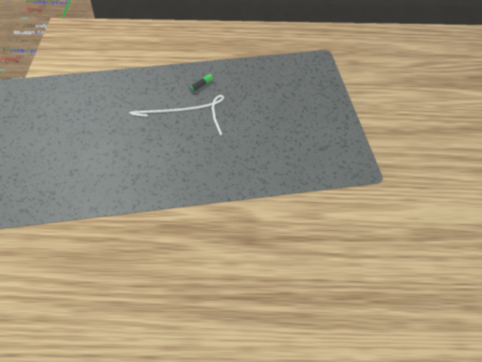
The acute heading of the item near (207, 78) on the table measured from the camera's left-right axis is 44 deg.
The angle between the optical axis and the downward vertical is 39 deg.
